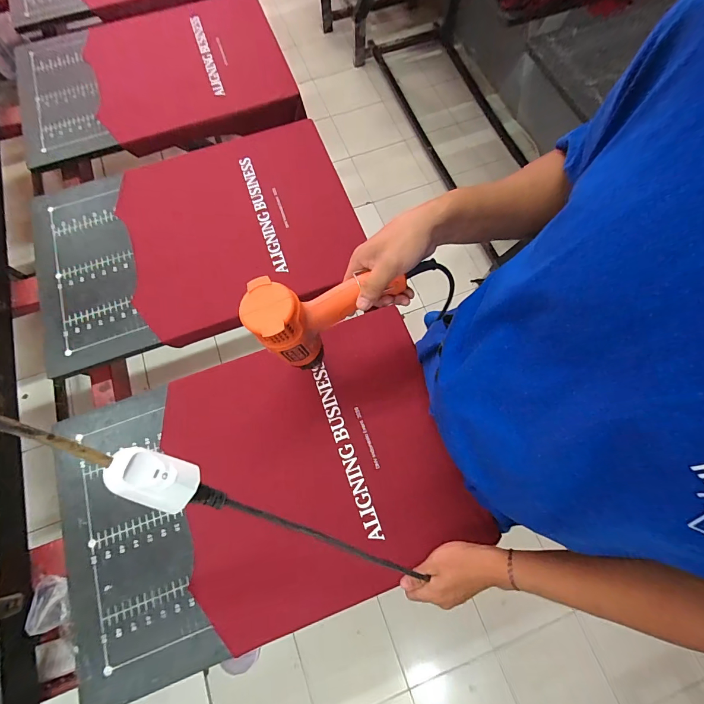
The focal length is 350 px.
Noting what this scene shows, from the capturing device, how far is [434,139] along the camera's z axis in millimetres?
2004

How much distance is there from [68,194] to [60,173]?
0.112m

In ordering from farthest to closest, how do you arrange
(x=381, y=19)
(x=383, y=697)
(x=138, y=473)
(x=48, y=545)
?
(x=381, y=19), (x=383, y=697), (x=48, y=545), (x=138, y=473)

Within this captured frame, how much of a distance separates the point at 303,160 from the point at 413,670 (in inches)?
64.26

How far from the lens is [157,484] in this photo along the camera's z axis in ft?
0.906

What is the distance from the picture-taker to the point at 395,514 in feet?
1.691

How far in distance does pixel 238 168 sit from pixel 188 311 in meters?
0.330

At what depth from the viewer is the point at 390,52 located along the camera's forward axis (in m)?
2.087

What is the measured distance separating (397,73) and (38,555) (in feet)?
8.573

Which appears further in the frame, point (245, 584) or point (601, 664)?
point (601, 664)

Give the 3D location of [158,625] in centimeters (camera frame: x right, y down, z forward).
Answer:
(-26.4, 37.2, 47.4)

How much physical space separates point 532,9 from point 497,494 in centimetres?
121.7

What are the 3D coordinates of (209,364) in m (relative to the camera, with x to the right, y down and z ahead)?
(-0.615, 0.052, 1.501)

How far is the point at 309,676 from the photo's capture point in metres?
1.221

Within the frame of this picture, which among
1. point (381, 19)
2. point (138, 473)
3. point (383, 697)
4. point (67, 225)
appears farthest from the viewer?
point (381, 19)

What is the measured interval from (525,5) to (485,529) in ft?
4.056

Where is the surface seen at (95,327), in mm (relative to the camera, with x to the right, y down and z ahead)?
(-456, -43, 619)

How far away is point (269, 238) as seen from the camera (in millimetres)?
671

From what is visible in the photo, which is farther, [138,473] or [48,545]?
[48,545]

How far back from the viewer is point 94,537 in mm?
514

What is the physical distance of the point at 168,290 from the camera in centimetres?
65.6

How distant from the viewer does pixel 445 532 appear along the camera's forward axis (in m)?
0.500

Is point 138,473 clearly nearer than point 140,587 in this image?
Yes
